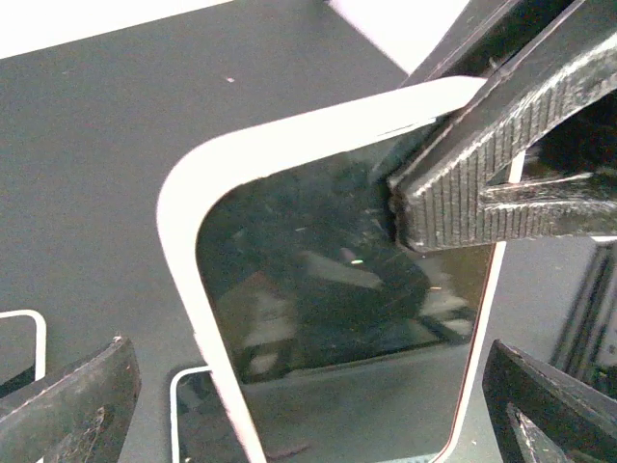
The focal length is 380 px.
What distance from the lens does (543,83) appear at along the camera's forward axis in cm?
5.9

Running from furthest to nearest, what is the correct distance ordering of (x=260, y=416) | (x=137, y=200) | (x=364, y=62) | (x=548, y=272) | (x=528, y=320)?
(x=364, y=62)
(x=548, y=272)
(x=528, y=320)
(x=137, y=200)
(x=260, y=416)

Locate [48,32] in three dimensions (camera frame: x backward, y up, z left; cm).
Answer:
(-44.3, 23.9, 30.8)

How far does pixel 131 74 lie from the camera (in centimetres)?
47.3

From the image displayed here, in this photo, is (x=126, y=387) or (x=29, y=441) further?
(x=126, y=387)

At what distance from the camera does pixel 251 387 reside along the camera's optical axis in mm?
80

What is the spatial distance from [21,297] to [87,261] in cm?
5.7

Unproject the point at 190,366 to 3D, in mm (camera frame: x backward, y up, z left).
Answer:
(-338, -118, 107)

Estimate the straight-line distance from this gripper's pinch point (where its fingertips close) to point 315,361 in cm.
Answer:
1.2

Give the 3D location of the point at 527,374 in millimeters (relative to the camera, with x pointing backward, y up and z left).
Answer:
(-76, -28, -44)

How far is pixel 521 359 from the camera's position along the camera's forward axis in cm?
8.1

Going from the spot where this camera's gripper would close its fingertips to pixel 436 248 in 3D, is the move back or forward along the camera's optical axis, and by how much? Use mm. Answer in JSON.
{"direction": "back", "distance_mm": 24}

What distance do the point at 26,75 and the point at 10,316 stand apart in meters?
0.28

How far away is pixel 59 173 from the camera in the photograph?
0.38 metres

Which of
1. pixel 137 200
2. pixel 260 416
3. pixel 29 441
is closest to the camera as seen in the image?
pixel 29 441

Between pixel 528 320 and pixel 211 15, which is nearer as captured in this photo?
pixel 528 320

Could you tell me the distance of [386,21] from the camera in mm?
685

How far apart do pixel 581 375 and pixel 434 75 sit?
0.56 metres

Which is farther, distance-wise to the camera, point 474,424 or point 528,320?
point 528,320

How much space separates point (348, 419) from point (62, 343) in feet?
1.00

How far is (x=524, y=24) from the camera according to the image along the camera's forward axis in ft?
0.26

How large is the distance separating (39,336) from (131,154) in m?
0.21

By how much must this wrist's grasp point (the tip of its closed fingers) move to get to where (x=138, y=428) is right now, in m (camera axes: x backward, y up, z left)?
(-0.208, -0.124, 0.139)

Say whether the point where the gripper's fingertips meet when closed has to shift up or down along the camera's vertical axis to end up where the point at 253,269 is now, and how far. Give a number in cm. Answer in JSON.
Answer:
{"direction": "up", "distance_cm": 2.7}

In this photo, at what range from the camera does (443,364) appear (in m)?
0.11

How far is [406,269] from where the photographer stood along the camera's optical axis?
79mm

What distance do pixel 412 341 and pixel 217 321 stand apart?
5.2 cm
